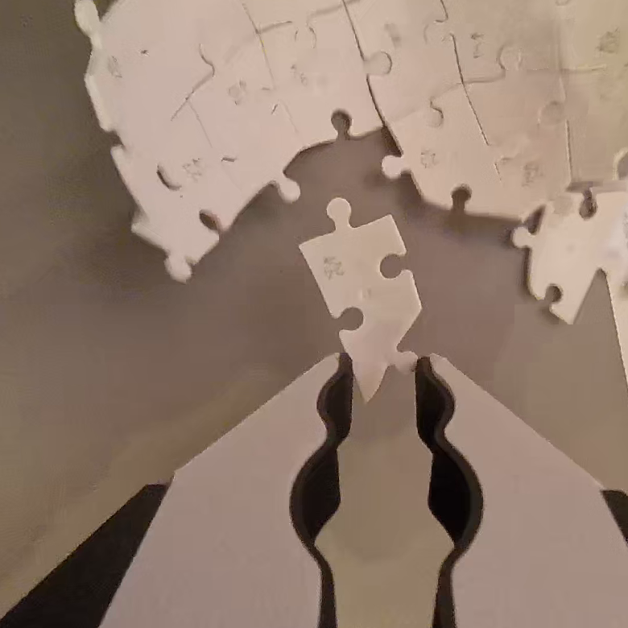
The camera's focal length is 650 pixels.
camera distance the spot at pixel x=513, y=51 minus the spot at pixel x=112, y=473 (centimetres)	-2.7
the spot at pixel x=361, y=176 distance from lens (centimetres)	19.1
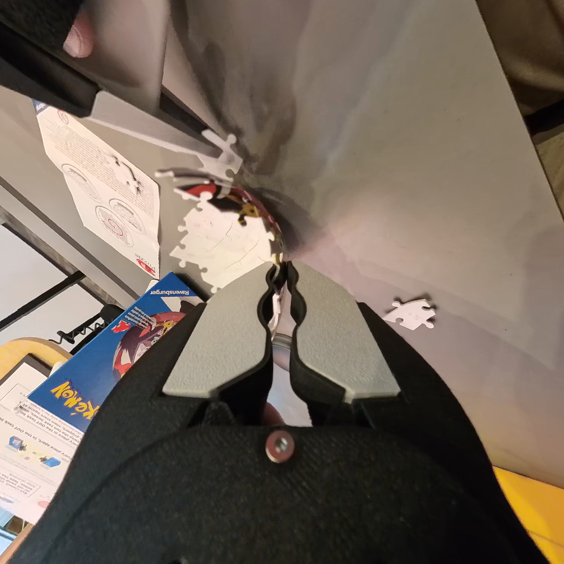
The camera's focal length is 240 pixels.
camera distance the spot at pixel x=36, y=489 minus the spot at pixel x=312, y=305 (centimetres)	26.7
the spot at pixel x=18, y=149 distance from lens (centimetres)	31.5
